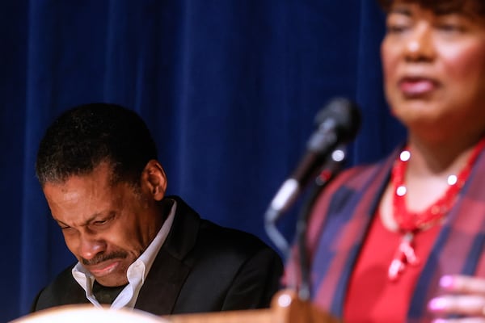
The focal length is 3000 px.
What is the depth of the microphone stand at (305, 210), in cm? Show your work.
Edges: (342, 145), (302, 300)
Physical size across the view ~ 15.9 cm
Apparent size = sqrt((342 - 302)**2 + (300 - 145)**2) = 160 px
Depth = focal length * physical size / apparent size = 3000 * 15.9 / 160 = 298.1 cm
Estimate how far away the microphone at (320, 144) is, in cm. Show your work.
Edges: (360, 113), (264, 217)
Physical size across the view ~ 14.3 cm
Apparent size = sqrt((360 - 264)**2 + (217 - 113)**2) = 142 px
Depth = focal length * physical size / apparent size = 3000 * 14.3 / 142 = 302.1 cm
